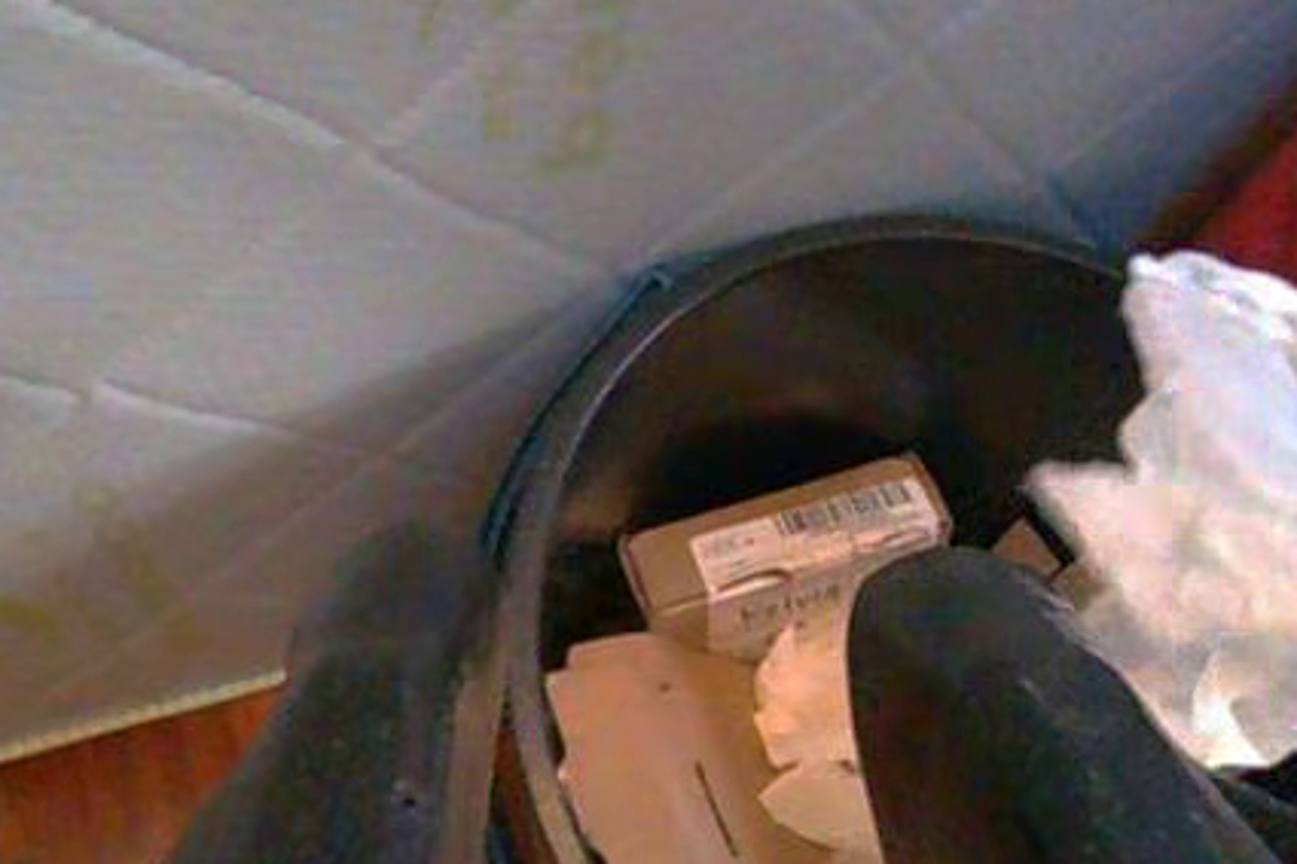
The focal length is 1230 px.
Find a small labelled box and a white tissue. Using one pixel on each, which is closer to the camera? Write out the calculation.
Small labelled box: pixel (724, 578), depth ≈ 47.1 cm
White tissue: pixel (1295, 541), depth ≈ 23.1 cm
Depths: 23.1 < 47.1
Closer: white tissue
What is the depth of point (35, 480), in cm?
35.4
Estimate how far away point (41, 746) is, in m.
0.557
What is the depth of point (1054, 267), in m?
0.398
